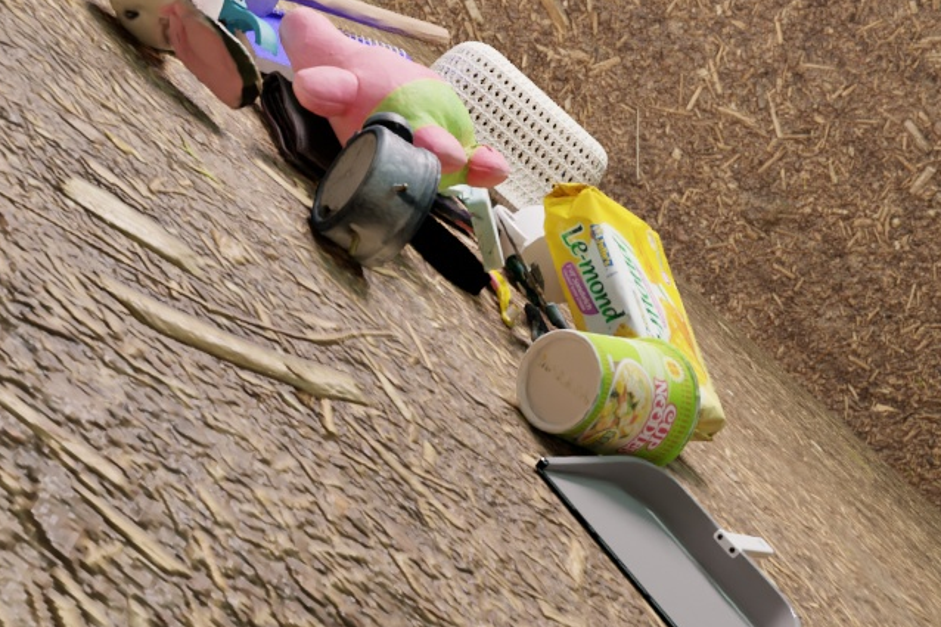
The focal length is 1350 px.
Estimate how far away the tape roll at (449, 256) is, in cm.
113.7
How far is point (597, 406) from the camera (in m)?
0.889
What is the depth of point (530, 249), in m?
1.308
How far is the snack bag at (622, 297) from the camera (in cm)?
122.3
